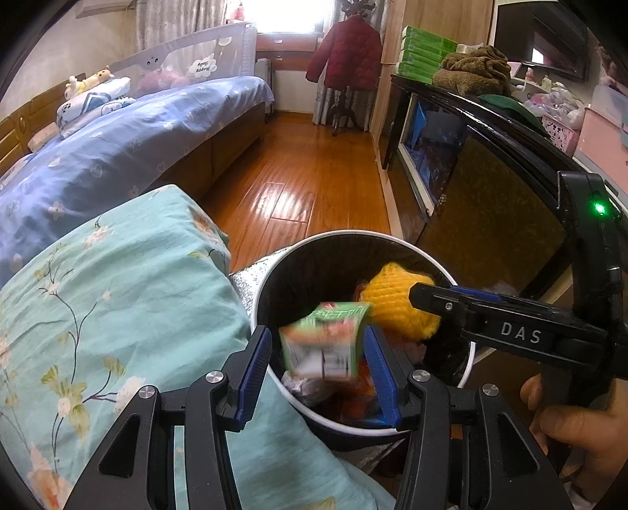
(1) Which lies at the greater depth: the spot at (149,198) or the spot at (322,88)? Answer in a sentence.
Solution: Of the spot at (149,198) and the spot at (322,88), the more remote from the camera is the spot at (322,88).
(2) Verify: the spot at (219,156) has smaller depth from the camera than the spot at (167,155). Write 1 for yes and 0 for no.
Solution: 0
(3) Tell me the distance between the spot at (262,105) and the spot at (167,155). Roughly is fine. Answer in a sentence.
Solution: The vector from the spot at (262,105) to the spot at (167,155) has a length of 0.98 meters.
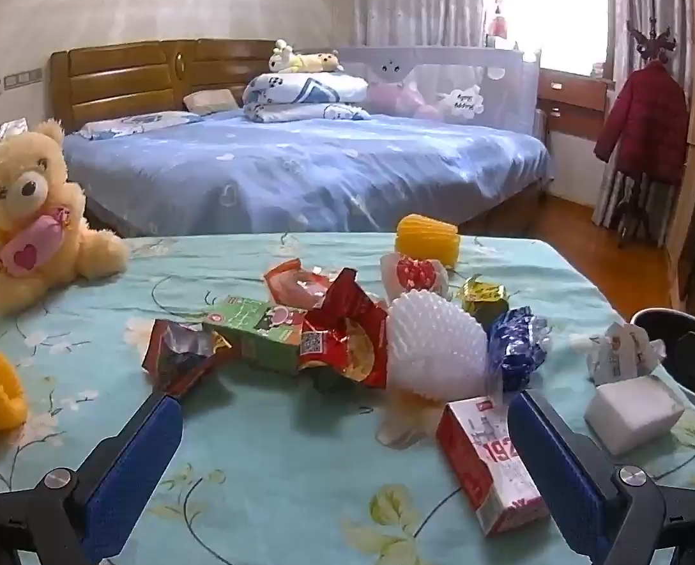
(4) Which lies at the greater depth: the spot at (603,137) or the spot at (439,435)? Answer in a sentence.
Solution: Of the spot at (603,137) and the spot at (439,435), the more remote from the camera is the spot at (603,137).
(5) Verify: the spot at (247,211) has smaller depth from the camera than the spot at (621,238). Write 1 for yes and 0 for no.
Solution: 1
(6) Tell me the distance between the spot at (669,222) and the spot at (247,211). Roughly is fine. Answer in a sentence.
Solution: The vector from the spot at (669,222) to the spot at (247,211) has a length of 2.26 meters.
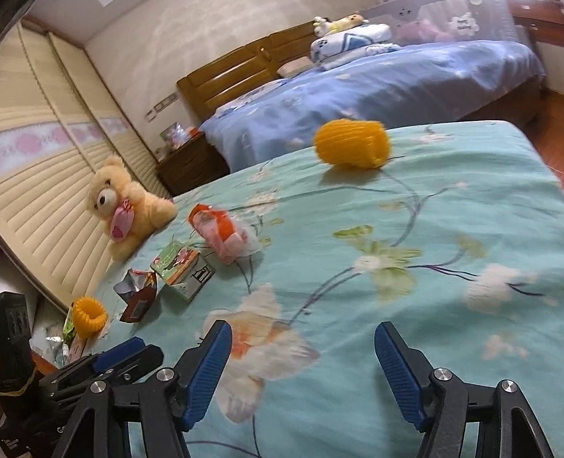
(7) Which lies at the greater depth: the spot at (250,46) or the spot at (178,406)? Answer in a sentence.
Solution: Of the spot at (250,46) and the spot at (178,406), the more remote from the camera is the spot at (250,46).
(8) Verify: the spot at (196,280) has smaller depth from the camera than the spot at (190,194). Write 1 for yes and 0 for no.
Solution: 1
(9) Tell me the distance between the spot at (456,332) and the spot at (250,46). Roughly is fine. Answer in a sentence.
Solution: The vector from the spot at (456,332) to the spot at (250,46) has a length of 2.48 meters.
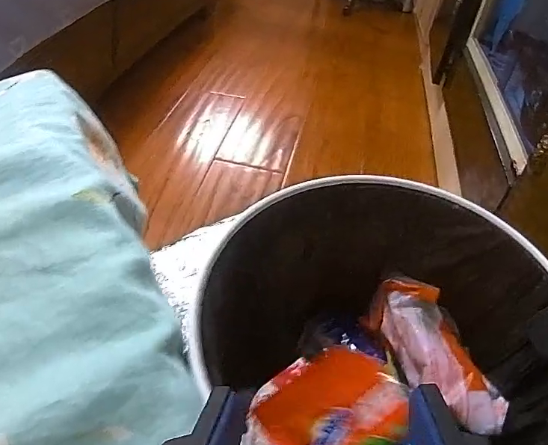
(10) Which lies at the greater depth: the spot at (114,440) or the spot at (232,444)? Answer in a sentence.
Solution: Of the spot at (114,440) and the spot at (232,444), the more remote from the camera is the spot at (114,440).
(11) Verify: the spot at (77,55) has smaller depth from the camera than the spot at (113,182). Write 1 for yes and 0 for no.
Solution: 0
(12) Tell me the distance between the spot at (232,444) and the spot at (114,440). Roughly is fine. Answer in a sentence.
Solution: The vector from the spot at (232,444) to the spot at (114,440) has a length of 0.05 meters.
